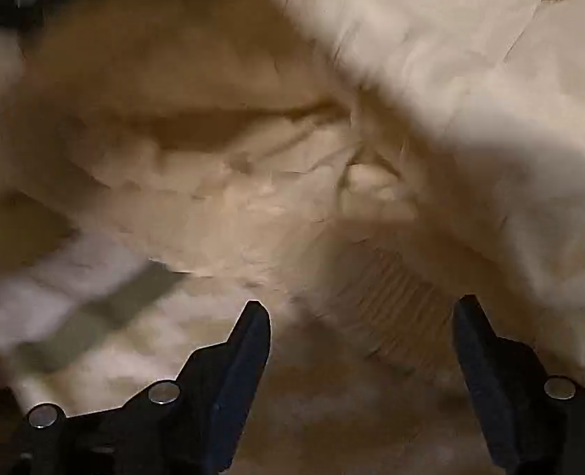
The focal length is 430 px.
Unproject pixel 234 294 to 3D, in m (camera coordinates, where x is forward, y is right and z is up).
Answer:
(0.179, -0.024, -0.024)

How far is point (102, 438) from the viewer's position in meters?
0.074

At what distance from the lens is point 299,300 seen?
173 mm

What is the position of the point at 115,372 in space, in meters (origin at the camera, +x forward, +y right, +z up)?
(0.159, -0.073, -0.055)

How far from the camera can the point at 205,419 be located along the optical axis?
2.98 inches

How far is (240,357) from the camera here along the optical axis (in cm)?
9.4

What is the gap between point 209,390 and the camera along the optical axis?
0.083m

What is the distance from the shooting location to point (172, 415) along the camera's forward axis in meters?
0.076

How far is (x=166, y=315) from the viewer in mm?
176

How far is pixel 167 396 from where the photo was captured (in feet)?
0.264

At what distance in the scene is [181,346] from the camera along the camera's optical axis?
165 millimetres
